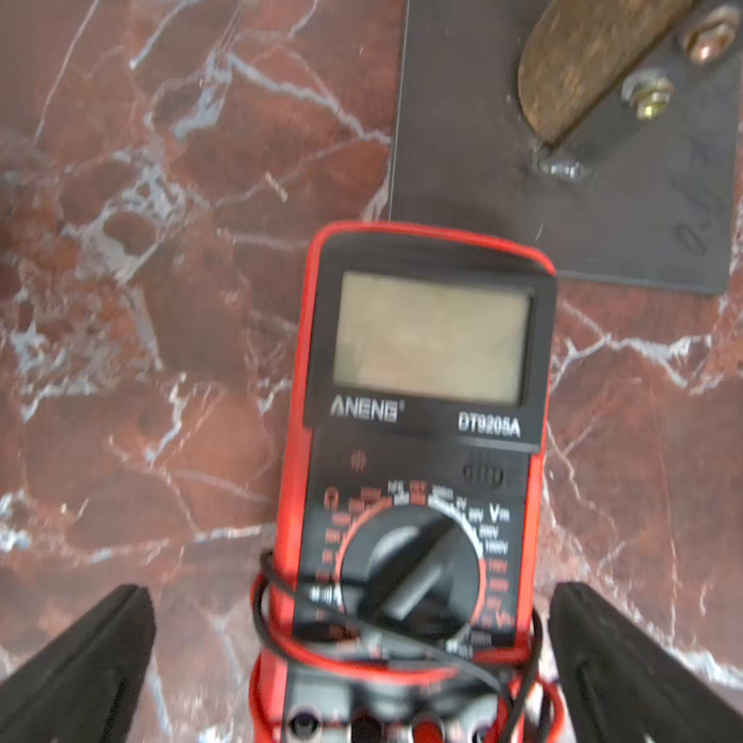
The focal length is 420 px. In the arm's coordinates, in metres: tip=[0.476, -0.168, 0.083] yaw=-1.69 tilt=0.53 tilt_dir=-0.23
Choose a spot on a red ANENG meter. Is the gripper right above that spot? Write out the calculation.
Red ANENG meter: pixel (399, 630)
Spot straight below the gripper: (342, 548)
Gap right in the image ≈ 0.017 m
Gap up in the image ≈ -0.022 m
Image right, in the arm's axes = (cos(yaw), sin(yaw)) = (cos(-1.69), sin(-1.69)) = (-0.119, -0.993)
Image up, in the arm's axes = (-sin(yaw), cos(yaw)) = (0.993, -0.119)
Move = gap right * image right + gap up * image up = 0.017 * (-0.119, -0.993) + (-0.022) * (0.993, -0.119) = (-0.024, -0.014) m
Target = tip + move = (0.476, -0.168) + (-0.024, -0.014) = (0.452, -0.182) m
Distance to move = sqrt((-0.024)^2 + (-0.014)^2) = 0.028 m
Lined up (within 0.02 m)? 0.028 >= 0.02, so no
